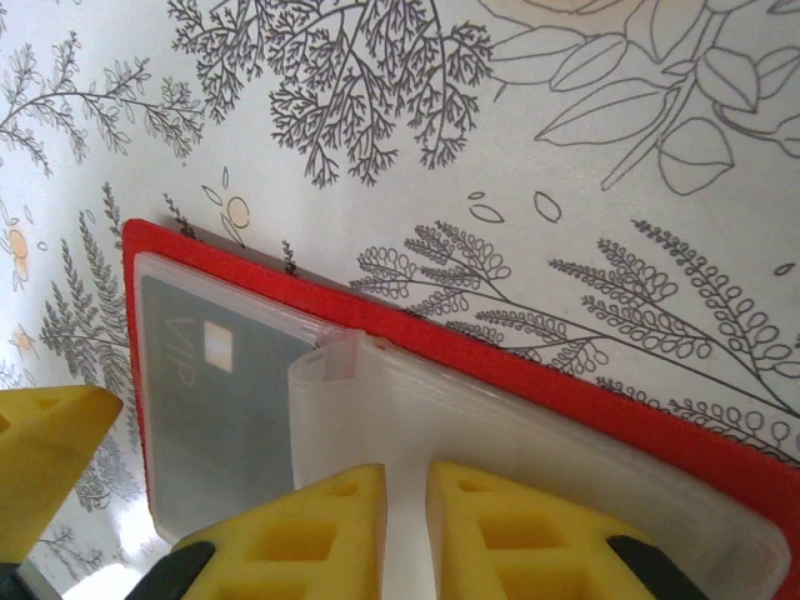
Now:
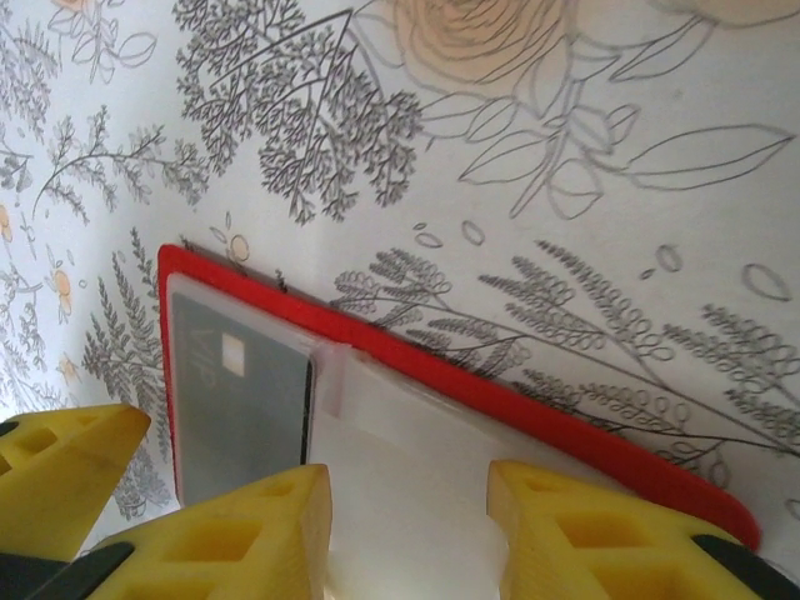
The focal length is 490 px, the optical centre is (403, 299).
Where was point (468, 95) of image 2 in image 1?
[559, 30]
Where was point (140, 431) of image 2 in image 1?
[110, 418]
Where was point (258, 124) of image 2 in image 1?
[271, 60]
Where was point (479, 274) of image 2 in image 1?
[550, 258]
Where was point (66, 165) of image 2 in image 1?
[25, 104]
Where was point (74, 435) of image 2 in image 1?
[31, 420]
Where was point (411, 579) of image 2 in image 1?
out of view
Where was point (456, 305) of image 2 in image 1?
[516, 295]
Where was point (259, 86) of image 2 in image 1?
[275, 12]
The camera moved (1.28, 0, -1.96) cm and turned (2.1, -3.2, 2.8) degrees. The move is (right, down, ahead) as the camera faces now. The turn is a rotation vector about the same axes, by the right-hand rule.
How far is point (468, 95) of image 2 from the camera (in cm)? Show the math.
Match in image 1: (559, 30)
Lens distortion: small
With the camera's turn undone = (559, 30) rotated by (-2.1, 3.2, -2.8) degrees = (573, 40)
Shift in x = 573 - 468 = 105 px
Pixels from centre = 573 - 403 = 170 px
Depth = (focal length * move right - pixels from centre * move ahead) / shift = (490 * 1.28 - 170 * (-1.96)) / 105 = (627.2 - (-333.2)) / 105 = 960.4 / 105 = 9.1 cm
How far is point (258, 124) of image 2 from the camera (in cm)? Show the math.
Match in image 1: (271, 60)
Lens distortion: small
With the camera's turn undone = (271, 60) rotated by (-2.1, 3.2, -2.8) degrees = (291, 91)
Shift in x = 291 - 258 = 33 px
Pixels from centre = 291 - 403 = -112 px
Depth = (focal length * move right - pixels from centre * move ahead) / shift = (490 * 1.28 - (-112) * (-1.96)) / 33 = (627.2 - 219.52) / 33 = 407.68 / 33 = 12.4 cm
